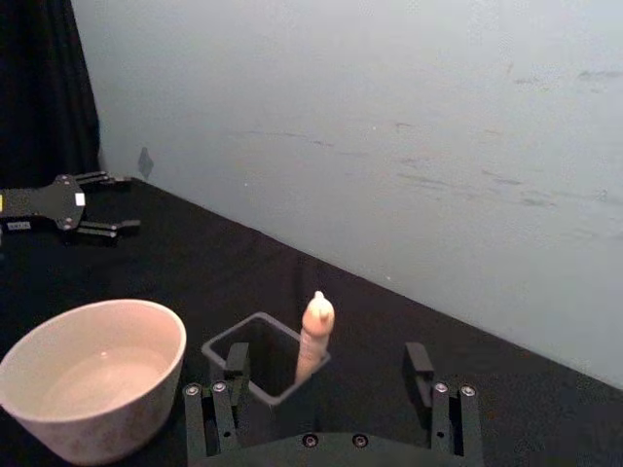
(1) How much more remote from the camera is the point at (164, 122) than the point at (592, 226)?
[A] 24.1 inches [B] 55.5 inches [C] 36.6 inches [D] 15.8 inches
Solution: D
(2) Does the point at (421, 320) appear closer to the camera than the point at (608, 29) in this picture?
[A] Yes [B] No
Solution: B
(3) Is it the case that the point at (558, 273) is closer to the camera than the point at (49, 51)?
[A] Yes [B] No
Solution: A
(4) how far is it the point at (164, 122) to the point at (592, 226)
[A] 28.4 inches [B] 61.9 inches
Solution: A
